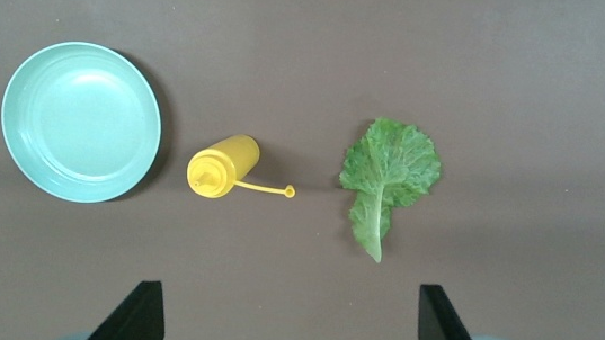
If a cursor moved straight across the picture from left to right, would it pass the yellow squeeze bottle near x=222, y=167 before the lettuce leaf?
yes
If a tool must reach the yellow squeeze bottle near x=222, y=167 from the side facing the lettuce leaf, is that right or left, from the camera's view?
right
